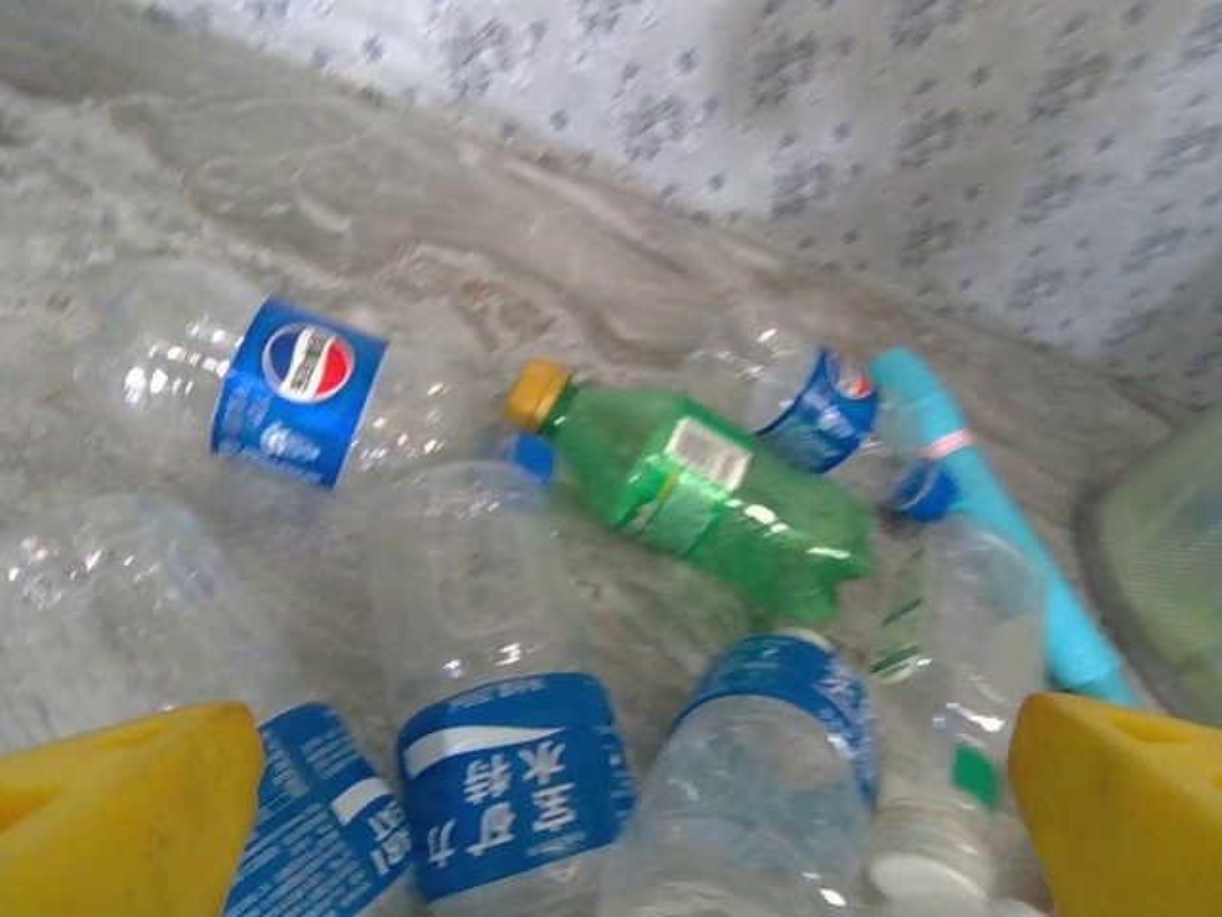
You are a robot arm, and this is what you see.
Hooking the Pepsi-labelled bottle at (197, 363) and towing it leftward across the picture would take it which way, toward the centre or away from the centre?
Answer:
away from the centre
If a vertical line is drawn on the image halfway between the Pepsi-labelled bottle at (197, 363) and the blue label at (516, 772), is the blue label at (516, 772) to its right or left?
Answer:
right
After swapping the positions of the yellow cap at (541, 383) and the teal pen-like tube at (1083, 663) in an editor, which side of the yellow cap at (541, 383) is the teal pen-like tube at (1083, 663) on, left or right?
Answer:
left
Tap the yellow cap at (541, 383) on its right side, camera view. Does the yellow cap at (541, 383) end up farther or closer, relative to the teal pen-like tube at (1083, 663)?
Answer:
farther
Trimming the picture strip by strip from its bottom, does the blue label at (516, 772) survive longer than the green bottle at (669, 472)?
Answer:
no
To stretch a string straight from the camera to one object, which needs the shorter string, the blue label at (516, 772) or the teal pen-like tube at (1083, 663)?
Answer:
the blue label
